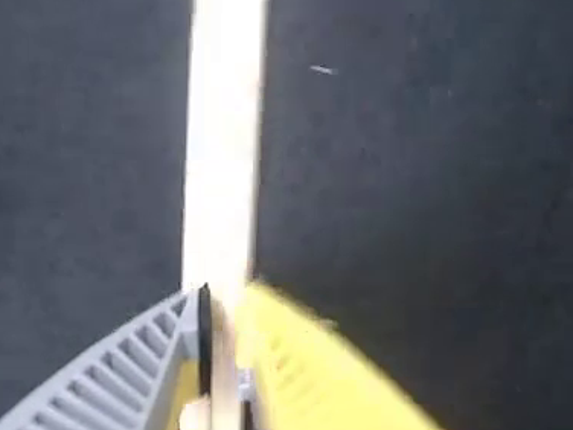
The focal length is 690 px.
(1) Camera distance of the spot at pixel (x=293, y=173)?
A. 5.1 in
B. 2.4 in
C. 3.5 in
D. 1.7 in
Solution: A
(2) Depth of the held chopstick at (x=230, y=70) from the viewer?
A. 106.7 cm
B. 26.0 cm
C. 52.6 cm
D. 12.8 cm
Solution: D
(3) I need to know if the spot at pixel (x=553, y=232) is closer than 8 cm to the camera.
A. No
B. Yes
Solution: A
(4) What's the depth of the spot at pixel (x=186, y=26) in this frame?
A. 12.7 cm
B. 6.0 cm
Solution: A
